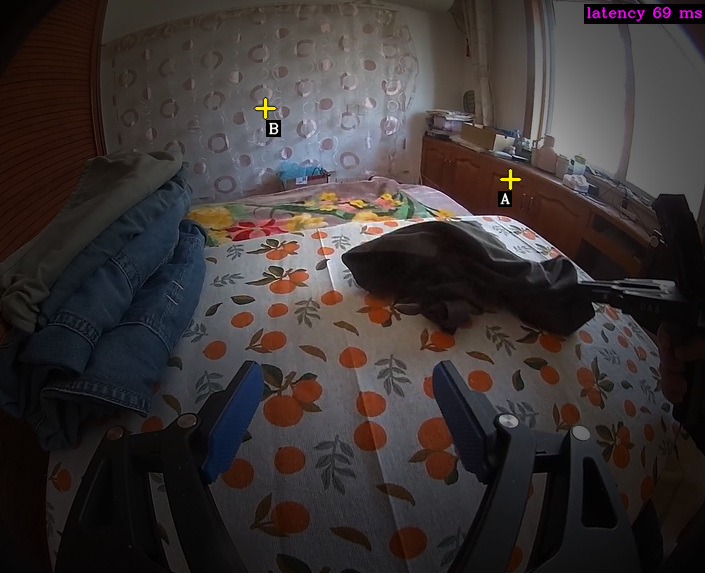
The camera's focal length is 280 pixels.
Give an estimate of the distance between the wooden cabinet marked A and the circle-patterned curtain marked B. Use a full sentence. The wooden cabinet marked A and the circle-patterned curtain marked B sit about 1636 millimetres from each other.
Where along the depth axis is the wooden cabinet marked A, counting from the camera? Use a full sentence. From the viewpoint of this photo, the wooden cabinet marked A is 1354 millimetres away.
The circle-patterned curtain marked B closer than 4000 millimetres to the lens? yes
